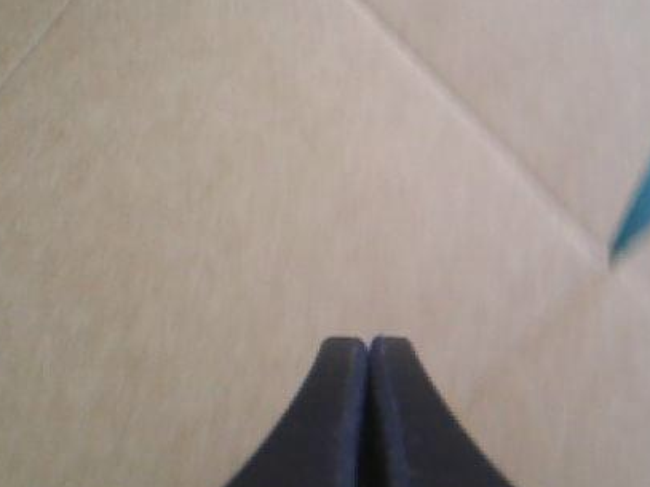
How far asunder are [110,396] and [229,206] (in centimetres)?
7.6

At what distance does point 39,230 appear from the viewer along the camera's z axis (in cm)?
30.8

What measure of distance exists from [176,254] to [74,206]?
0.049 metres

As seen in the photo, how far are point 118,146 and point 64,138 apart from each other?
0.98 inches

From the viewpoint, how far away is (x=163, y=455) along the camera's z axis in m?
0.268

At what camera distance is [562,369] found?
24.6 centimetres

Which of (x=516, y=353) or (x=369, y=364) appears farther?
(x=516, y=353)

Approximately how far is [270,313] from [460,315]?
6.5cm

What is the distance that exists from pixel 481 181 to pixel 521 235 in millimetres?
24

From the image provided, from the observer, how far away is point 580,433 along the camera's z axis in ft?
0.786

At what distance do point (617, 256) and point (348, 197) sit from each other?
92 millimetres

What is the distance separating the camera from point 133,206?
30.0 cm

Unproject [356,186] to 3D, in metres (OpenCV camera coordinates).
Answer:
(0.011, -0.020, 0.279)

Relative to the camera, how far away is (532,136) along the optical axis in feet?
0.887

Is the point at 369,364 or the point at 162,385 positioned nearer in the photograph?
the point at 369,364

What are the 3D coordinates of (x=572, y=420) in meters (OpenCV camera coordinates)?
(0.075, 0.053, 0.241)

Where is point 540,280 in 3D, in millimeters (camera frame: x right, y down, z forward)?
(70, 12, 254)

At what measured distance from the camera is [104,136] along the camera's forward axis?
31.4 centimetres

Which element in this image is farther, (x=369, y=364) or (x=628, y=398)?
(x=628, y=398)

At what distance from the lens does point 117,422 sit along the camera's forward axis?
0.275 metres

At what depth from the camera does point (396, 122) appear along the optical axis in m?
0.283
